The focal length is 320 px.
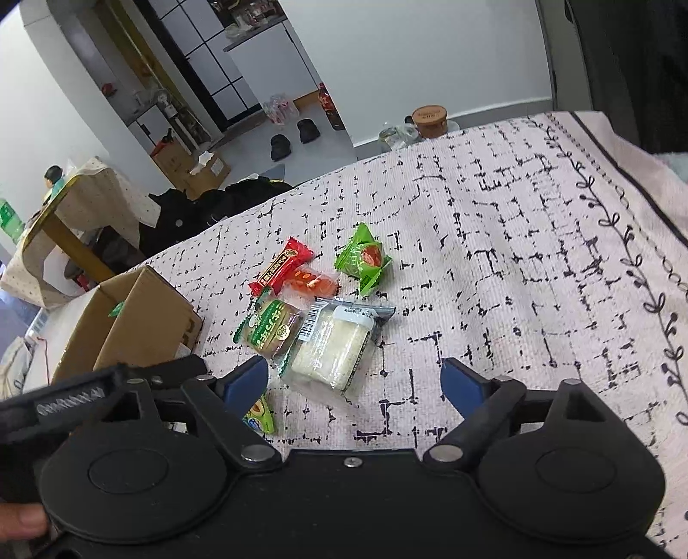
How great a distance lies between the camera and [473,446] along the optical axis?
0.190 feet

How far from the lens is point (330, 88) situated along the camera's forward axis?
1114mm

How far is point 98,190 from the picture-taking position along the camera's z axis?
96.6 cm

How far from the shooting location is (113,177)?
2.608 ft

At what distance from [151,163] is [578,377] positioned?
2.068 m

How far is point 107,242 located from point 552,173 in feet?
5.647

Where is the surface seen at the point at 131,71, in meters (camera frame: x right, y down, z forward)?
(-2.180, -2.095, 2.054)

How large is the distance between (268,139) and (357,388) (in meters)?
2.245

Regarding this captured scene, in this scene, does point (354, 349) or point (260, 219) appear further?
point (260, 219)

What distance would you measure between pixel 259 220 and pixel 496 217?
0.298 meters

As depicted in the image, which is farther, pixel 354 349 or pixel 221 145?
pixel 221 145

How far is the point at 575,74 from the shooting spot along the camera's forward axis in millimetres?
755

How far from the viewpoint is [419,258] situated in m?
0.262

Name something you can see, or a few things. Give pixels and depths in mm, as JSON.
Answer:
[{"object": "cloth-covered table", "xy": [494, 241], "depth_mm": 222}]

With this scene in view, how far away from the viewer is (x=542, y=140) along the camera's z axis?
0.261 meters

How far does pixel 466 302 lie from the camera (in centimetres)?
21.1

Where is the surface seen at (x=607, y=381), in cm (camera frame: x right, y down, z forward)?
(15.0, 5.7, 13.7)

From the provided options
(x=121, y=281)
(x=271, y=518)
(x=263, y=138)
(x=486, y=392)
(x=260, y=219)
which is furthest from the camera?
(x=263, y=138)
